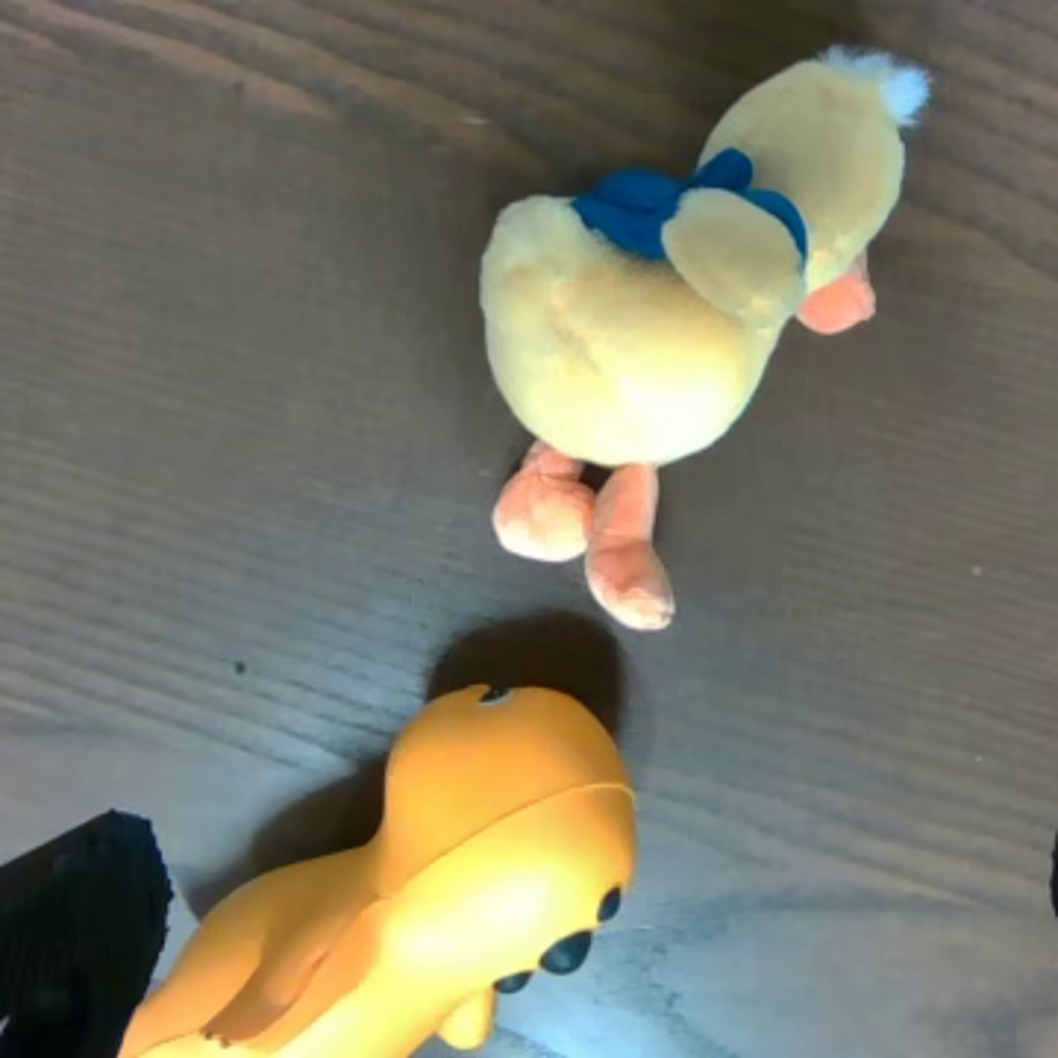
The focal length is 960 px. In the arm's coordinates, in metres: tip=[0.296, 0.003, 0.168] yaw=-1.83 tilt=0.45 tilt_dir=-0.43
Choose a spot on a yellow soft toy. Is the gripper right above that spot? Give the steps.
Yellow soft toy: pixel (656, 274)
Spot straight below the gripper: (548, 640)
Gap right in the picture ≈ 0.021 m
Gap up in the picture ≈ 0.087 m
Picture right, in the arm's axes = (cos(yaw), sin(yaw)) = (cos(-1.83), sin(-1.83)) = (-0.256, -0.967)
Picture up, in the arm's axes = (-sin(yaw), cos(yaw)) = (0.967, -0.256)
Move = gap right · picture right + gap up · picture up = 0.021 · (-0.256, -0.967) + 0.087 · (0.967, -0.256) = (0.079, -0.043) m
Goal = tip + move = (0.296, 0.003) + (0.079, -0.043) = (0.375, -0.040) m
Length of the move = √(0.079² + (-0.043)²) = 0.090 m
Lined up (within 0.02 m)? 0.090 ≥ 0.02, so no
